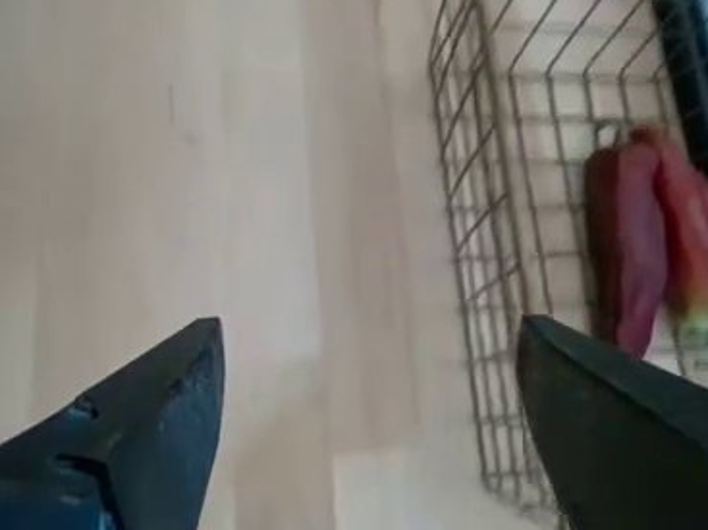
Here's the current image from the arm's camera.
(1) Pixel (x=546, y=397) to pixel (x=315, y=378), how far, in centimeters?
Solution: 22.9 centimeters
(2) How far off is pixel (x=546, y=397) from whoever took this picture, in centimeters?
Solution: 9.7 centimeters
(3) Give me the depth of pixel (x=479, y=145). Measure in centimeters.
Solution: 36.8 centimeters
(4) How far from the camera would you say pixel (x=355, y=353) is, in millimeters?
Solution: 326 millimeters
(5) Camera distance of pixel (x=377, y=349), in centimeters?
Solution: 32.9 centimeters
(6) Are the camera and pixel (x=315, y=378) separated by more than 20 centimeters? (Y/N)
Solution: Y
